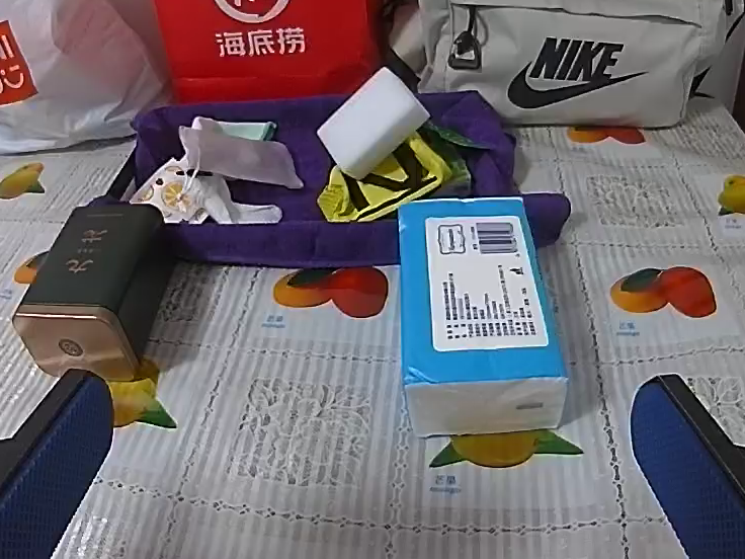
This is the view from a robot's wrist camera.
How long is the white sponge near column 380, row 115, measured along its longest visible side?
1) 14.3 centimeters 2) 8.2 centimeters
2) 8.2 centimeters

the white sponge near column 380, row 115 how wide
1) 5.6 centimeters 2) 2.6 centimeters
1) 5.6 centimeters

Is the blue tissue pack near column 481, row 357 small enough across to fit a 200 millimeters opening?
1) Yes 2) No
1) Yes

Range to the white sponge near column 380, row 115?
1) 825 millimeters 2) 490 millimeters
2) 490 millimeters

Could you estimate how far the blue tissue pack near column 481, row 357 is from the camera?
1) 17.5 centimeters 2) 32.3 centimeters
2) 32.3 centimeters

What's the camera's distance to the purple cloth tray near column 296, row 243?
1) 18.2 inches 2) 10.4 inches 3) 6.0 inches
1) 18.2 inches

